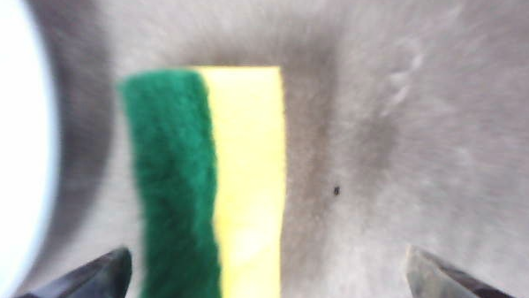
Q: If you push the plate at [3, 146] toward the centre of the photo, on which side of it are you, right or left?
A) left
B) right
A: A)
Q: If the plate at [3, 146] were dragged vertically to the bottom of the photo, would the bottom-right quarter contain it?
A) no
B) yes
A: A)
